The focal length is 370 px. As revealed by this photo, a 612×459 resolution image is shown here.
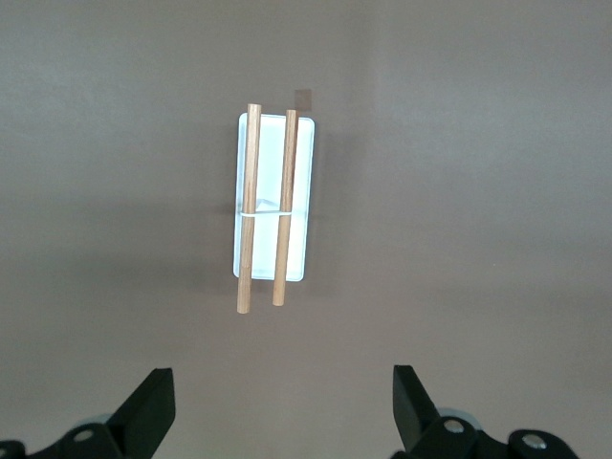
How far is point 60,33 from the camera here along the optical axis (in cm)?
49.4

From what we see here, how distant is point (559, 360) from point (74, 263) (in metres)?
0.795

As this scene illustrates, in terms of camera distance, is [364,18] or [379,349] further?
[379,349]

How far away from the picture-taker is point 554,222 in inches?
22.39

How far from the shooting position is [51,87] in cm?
50.7

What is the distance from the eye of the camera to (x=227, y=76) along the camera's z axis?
512 mm

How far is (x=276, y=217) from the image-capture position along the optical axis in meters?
0.527

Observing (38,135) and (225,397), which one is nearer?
(38,135)

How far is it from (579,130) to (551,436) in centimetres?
59.7

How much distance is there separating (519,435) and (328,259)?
469 millimetres

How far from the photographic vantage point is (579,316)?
0.600 meters

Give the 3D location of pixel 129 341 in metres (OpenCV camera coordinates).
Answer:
(-0.284, 0.171, 0.582)

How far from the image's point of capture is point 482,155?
0.545 metres

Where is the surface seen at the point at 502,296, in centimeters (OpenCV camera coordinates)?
(31.0, 10.1, 59.0)

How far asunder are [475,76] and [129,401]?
572 millimetres

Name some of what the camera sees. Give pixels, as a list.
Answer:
- rack (273, 206)

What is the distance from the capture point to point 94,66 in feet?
1.652

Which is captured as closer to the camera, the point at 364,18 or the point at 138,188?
the point at 364,18
